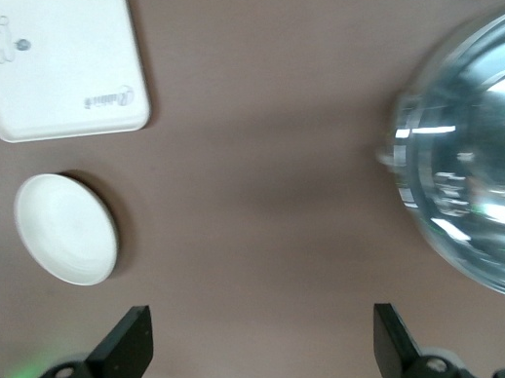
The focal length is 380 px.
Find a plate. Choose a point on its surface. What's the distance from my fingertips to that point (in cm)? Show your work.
Where the fingertips would meet: at (263, 311), depth ≈ 16.4 cm
Plate: at (65, 226), depth ≈ 62.8 cm
Ahead = object depth - fingertip depth = 62.8 - 16.4 = 46.4 cm
Right of the fingertips ≈ -36.2 cm
Down from the fingertips ≈ 2.8 cm
Total distance = √(ahead² + right² + down²) = √(46.4² + (-36.2)² + 2.8²) = 58.9 cm
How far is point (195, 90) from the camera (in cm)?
48.7
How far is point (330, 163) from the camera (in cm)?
46.3
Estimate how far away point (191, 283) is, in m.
0.592
